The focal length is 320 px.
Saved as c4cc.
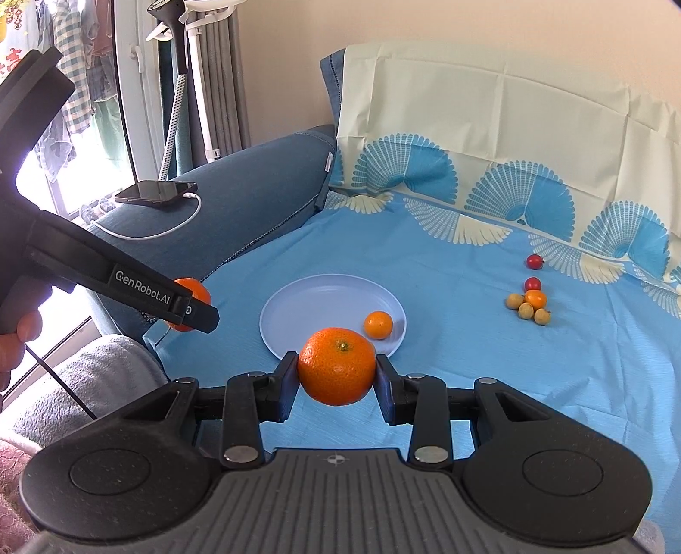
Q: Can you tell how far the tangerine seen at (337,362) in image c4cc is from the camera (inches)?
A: Depth: 4.7 inches.
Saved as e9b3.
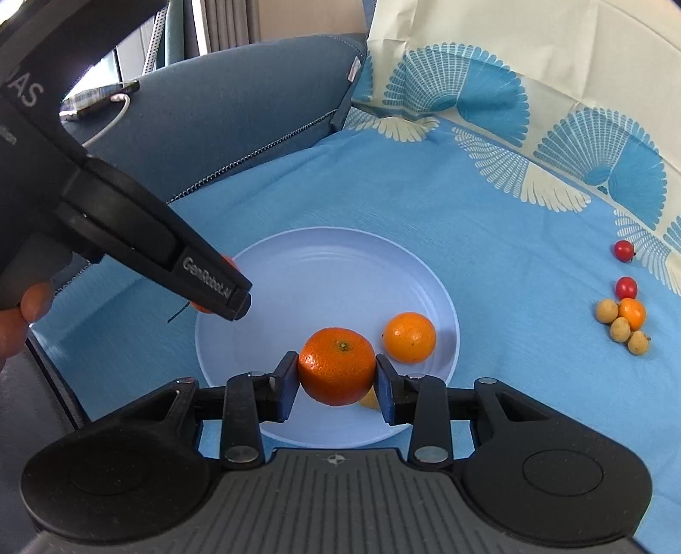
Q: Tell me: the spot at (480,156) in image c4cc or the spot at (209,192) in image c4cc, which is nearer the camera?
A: The spot at (209,192) in image c4cc, I think.
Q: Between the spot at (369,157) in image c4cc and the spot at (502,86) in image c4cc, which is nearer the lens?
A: The spot at (502,86) in image c4cc sits closer.
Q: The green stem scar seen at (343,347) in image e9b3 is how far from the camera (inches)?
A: Roughly 4.9 inches.
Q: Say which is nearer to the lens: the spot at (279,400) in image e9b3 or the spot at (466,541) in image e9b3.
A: That would be the spot at (466,541) in image e9b3.
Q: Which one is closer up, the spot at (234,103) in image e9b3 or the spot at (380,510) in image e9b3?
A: The spot at (380,510) in image e9b3 is closest.
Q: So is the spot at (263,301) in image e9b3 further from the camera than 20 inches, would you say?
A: no
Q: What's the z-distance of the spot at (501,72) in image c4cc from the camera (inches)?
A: Roughly 21.1 inches from the viewpoint.
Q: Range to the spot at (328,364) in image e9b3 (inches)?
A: The spot at (328,364) in image e9b3 sits about 4.7 inches away.
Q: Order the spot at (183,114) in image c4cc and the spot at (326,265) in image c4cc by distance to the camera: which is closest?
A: Looks like the spot at (326,265) in image c4cc.
